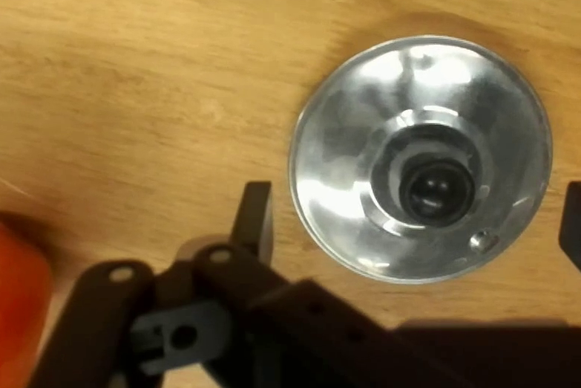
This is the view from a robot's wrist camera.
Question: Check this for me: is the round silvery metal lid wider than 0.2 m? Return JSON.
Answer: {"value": false}

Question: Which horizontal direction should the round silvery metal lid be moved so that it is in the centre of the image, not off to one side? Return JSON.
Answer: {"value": "left"}

